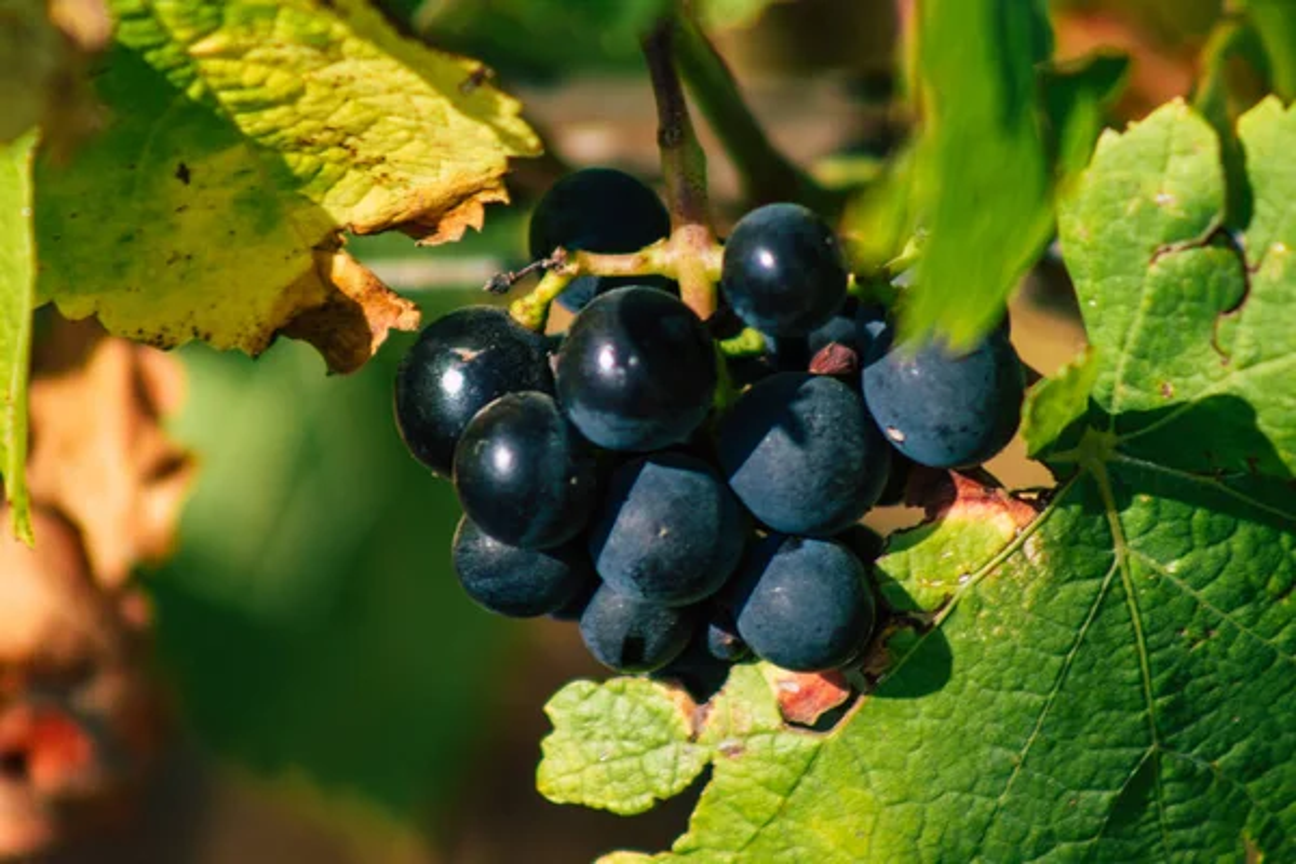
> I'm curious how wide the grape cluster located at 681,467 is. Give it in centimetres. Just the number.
5.6
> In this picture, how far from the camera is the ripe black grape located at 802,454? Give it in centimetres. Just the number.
22.5
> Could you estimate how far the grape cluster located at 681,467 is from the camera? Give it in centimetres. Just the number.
22.8
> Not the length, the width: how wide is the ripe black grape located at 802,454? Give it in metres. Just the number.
0.015
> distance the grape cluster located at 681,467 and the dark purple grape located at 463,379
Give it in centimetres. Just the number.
2.2
